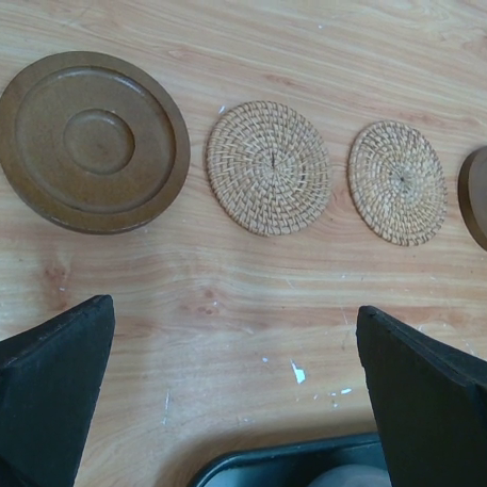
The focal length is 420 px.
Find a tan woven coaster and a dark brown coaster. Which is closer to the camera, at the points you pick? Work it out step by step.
Tan woven coaster: at (265, 155), depth ≈ 29.3 cm
Dark brown coaster: at (93, 138), depth ≈ 24.5 cm
Compare the depths: 24.5 < 29.3
Closer: dark brown coaster
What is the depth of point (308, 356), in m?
0.291
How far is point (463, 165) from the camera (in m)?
0.384
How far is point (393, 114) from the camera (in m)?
0.358
